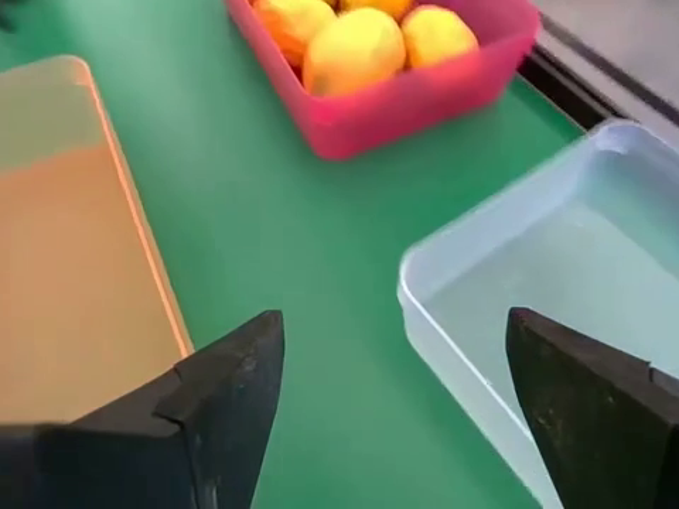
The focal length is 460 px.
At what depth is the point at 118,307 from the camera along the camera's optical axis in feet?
0.95

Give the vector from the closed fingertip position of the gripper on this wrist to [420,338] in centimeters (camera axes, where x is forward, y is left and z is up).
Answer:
(15.0, -3.3, -2.9)

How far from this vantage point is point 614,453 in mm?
70

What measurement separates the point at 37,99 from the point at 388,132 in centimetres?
24.3

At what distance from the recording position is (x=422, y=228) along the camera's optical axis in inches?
12.36

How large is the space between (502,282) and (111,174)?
28.7cm

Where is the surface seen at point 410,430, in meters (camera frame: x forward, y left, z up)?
(0.249, -0.039, -0.096)

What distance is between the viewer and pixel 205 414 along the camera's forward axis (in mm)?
63

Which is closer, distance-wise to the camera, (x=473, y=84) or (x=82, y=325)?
(x=82, y=325)

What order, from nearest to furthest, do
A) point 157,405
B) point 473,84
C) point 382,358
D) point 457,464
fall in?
point 157,405 < point 457,464 < point 382,358 < point 473,84

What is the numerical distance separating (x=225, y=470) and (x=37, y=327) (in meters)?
0.27

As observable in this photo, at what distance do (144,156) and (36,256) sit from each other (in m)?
0.10

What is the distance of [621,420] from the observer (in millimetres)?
68

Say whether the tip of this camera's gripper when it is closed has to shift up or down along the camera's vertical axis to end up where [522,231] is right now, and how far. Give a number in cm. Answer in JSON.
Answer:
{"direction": "up", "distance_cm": 3.4}

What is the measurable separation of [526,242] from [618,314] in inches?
2.75

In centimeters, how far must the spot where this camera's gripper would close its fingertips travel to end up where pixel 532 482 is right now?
17.4

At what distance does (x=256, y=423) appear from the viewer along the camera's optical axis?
8.4 cm

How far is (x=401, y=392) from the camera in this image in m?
0.26

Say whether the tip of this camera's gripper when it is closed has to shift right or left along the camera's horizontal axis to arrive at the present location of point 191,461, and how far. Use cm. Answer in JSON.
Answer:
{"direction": "left", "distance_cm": 3.2}

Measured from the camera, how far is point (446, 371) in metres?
0.25

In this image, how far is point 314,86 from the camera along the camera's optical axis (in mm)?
326

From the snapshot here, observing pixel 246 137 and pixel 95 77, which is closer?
pixel 246 137

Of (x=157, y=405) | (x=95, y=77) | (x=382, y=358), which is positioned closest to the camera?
(x=157, y=405)

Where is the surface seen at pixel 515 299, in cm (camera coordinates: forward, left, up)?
(28.4, -11.0, -2.8)

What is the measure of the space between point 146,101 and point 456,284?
11.51 inches

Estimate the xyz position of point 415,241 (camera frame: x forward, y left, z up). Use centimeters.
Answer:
(31.0, -5.1, 0.9)

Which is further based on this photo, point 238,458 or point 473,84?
point 473,84
